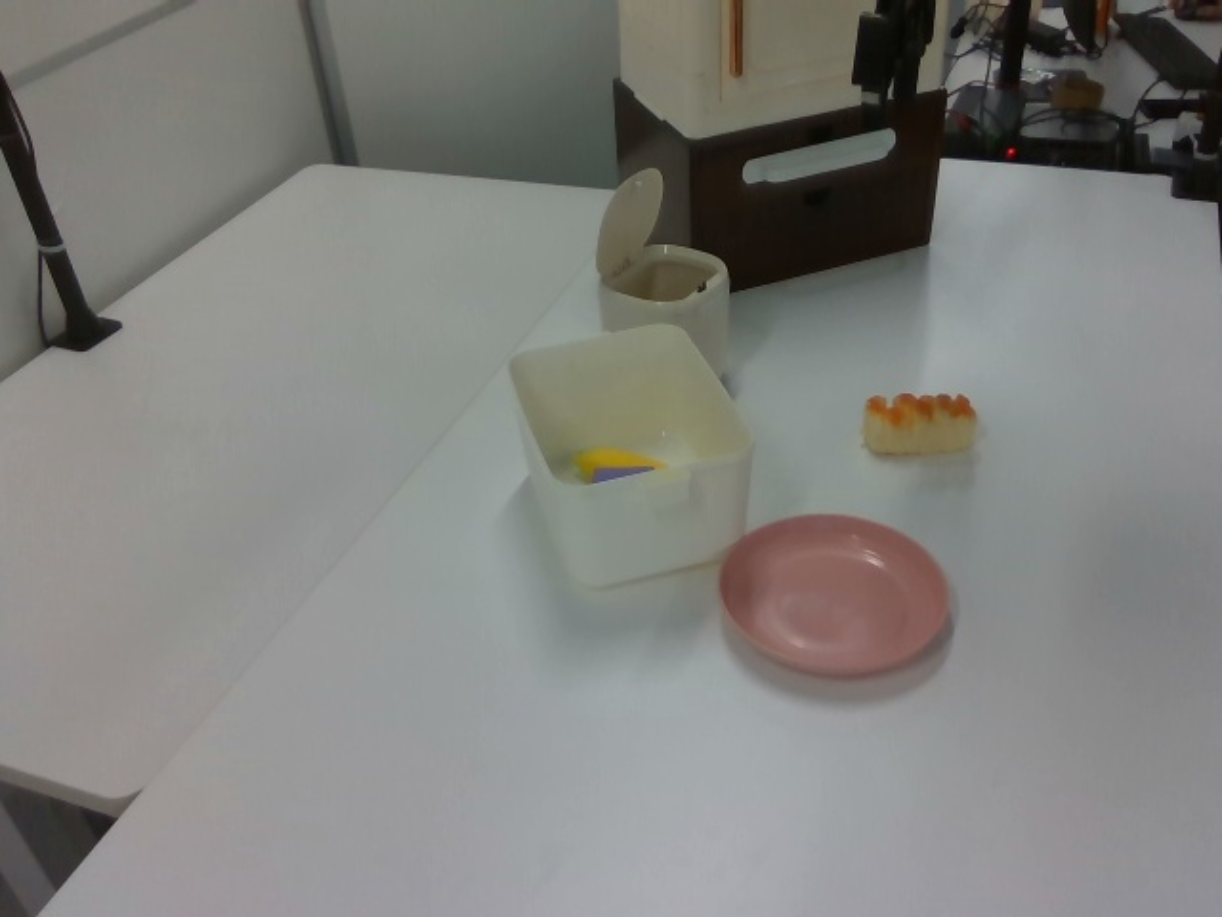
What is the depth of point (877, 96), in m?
1.038
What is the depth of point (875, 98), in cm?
103.9
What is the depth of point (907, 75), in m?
1.115
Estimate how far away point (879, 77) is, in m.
1.010
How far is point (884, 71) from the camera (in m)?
1.030
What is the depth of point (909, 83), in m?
1.118
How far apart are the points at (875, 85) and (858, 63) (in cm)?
2.4
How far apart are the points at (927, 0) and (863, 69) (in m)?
0.114
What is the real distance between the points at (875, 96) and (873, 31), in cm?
6.1
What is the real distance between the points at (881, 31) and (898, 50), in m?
0.041
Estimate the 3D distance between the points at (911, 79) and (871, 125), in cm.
10.0
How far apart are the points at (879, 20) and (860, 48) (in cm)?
2.8
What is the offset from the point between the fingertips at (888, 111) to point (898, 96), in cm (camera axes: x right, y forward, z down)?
1.7, 3.1, -2.4
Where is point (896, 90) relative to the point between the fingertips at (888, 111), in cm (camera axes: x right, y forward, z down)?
1.4, 2.9, -2.9
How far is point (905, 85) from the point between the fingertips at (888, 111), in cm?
4.4
